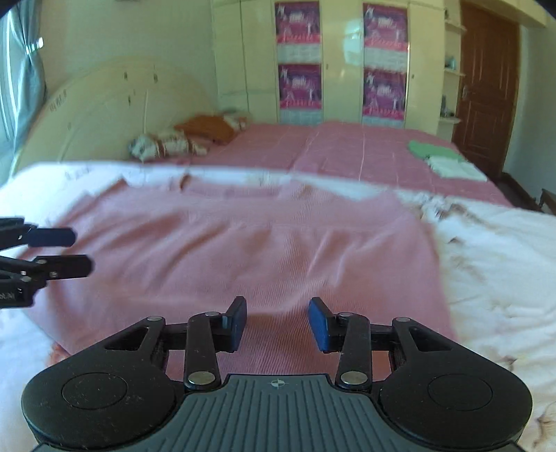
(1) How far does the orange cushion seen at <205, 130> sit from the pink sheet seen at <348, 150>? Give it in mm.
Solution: 885 mm
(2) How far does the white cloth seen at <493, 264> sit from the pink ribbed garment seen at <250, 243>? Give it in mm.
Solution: 258 mm
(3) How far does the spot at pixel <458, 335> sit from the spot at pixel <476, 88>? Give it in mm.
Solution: 2996 mm
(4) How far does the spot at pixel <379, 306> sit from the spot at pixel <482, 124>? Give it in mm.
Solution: 3060 mm
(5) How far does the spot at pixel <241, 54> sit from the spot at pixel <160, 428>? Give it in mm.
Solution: 2512 mm
